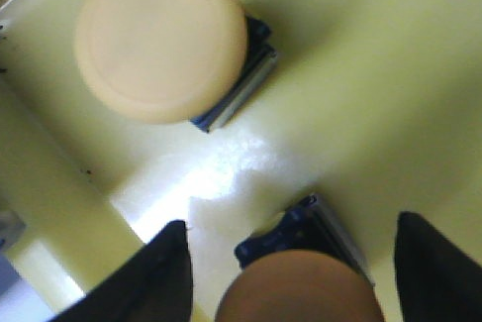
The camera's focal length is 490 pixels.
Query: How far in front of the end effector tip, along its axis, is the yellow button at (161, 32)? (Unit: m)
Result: 0.009
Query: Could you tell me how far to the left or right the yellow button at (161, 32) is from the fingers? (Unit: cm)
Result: left: 3.1
